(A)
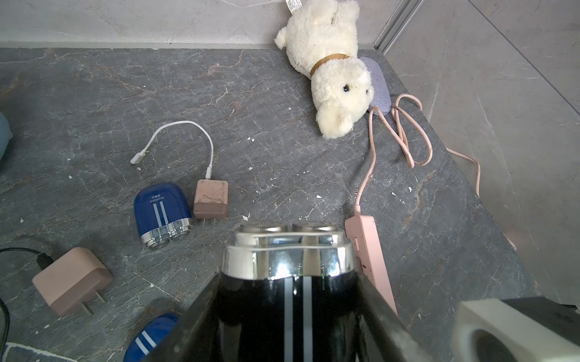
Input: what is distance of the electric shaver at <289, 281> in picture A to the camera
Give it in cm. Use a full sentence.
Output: The distance from the camera to the electric shaver at <289, 281> in picture A is 7.1cm.
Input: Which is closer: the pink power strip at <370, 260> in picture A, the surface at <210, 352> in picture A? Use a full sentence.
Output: Measured from the camera, the closer of the pink power strip at <370, 260> in picture A and the surface at <210, 352> in picture A is the surface at <210, 352> in picture A.
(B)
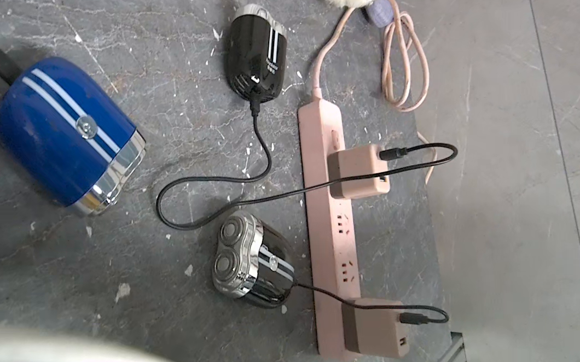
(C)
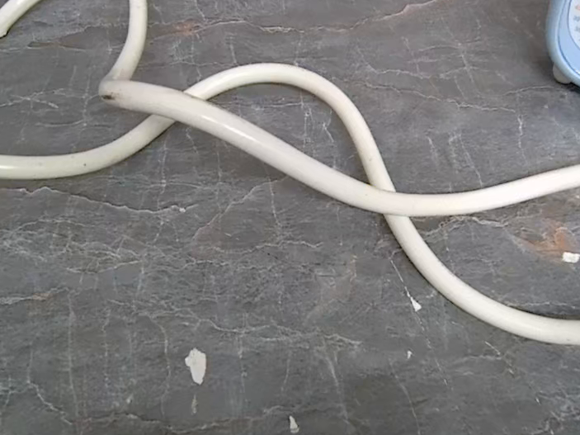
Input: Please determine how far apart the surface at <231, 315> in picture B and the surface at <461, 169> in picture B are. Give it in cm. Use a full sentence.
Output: The distance of the surface at <231, 315> in picture B from the surface at <461, 169> in picture B is about 60.9cm.
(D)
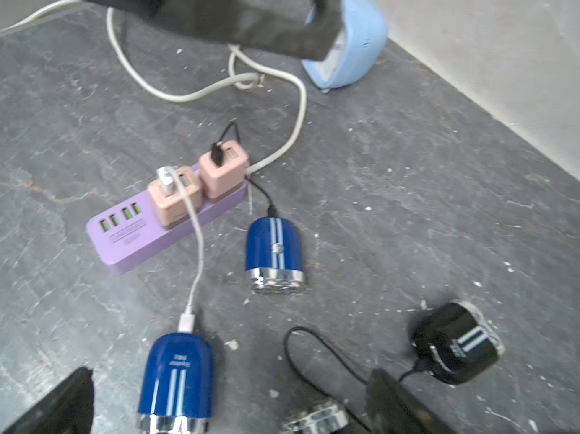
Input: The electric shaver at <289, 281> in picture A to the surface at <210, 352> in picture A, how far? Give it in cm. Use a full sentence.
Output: The electric shaver at <289, 281> in picture A and the surface at <210, 352> in picture A are 3.6cm apart.
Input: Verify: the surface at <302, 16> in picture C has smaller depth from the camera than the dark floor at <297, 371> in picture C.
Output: Nope.
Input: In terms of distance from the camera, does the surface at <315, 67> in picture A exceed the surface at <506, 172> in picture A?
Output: Nope.
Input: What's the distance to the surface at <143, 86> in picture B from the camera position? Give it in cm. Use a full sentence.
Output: The surface at <143, 86> in picture B sits 23.0cm from the camera.
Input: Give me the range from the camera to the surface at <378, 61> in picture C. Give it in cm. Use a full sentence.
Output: Along the camera's viewing axis, the surface at <378, 61> in picture C is 24.7cm out.
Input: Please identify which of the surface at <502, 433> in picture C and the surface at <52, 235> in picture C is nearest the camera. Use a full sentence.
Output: In the depth comparison of the surface at <502, 433> in picture C and the surface at <52, 235> in picture C, the closer one is the surface at <502, 433> in picture C.
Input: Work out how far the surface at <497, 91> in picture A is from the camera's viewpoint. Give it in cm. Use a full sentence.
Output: The camera sees the surface at <497, 91> in picture A at a depth of 44.1cm.
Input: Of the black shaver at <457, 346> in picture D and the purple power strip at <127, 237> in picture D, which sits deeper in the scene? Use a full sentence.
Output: Between the black shaver at <457, 346> in picture D and the purple power strip at <127, 237> in picture D, the one lying at greater depth is the black shaver.
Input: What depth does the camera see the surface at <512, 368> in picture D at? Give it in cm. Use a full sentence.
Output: In camera coordinates, the surface at <512, 368> in picture D has a depth of 33.0cm.
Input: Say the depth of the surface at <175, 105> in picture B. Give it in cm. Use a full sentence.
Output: The depth of the surface at <175, 105> in picture B is 25.2cm.
